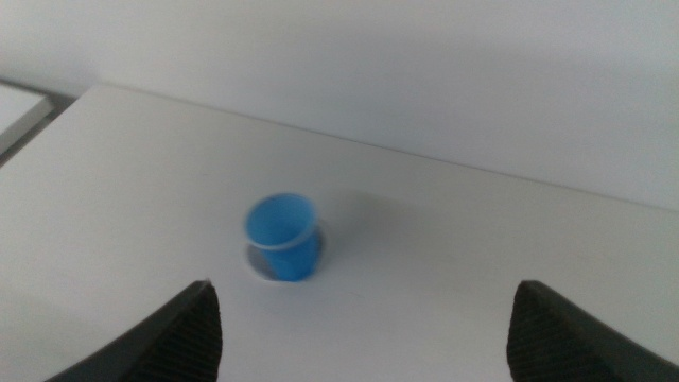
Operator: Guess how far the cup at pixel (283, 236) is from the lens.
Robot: Around 49.9cm
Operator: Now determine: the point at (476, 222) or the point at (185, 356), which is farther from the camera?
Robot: The point at (476, 222)
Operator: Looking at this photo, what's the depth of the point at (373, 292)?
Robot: Around 50.3cm
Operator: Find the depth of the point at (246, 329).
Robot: Around 48.6cm
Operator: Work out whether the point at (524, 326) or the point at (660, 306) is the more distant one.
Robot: The point at (660, 306)
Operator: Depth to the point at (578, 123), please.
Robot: Around 49.6cm
